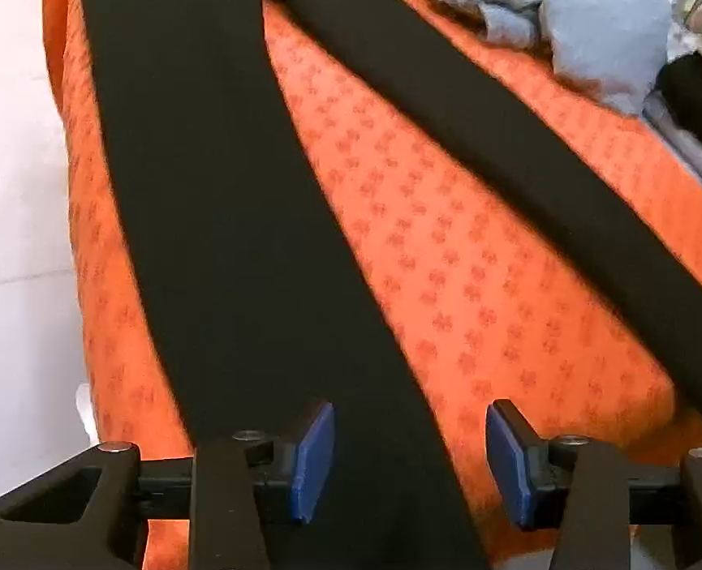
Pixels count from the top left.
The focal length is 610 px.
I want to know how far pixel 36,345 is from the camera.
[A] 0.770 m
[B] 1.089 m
B
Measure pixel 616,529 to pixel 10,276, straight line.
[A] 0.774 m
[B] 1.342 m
B
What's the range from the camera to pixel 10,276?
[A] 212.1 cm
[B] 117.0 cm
B
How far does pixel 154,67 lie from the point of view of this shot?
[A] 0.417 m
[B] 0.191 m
A
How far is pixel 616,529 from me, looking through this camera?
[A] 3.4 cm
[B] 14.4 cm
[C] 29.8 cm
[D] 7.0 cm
D
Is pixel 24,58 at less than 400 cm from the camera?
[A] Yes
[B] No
A
